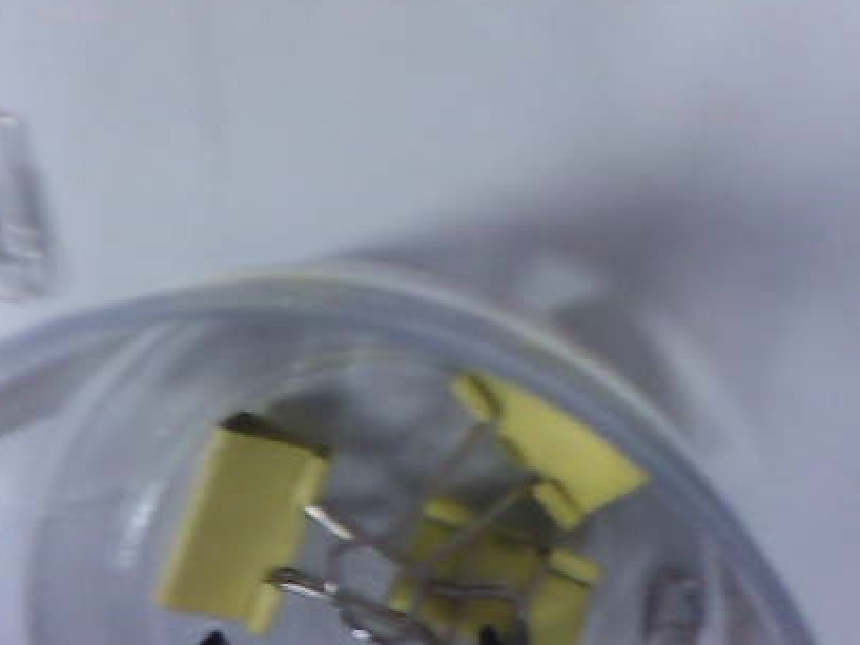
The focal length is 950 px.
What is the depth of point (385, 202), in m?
0.14
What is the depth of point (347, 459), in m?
0.14
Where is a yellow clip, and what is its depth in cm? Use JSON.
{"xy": [240, 532], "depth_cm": 12.8}
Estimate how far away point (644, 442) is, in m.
0.14
